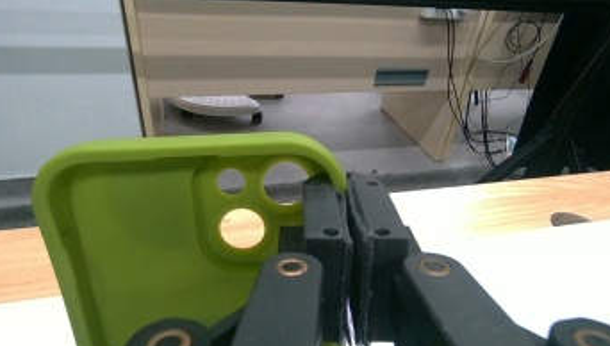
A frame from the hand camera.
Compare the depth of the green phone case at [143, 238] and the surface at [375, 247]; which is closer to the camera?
surface at [375, 247]
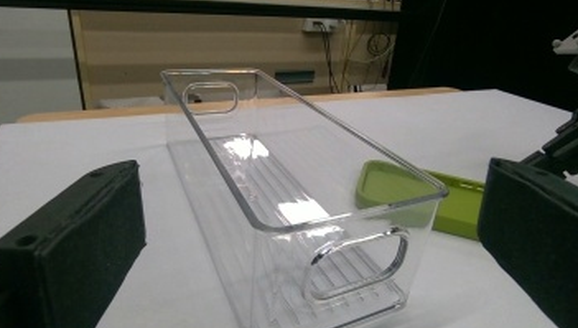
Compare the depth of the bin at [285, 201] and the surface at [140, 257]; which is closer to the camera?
surface at [140, 257]
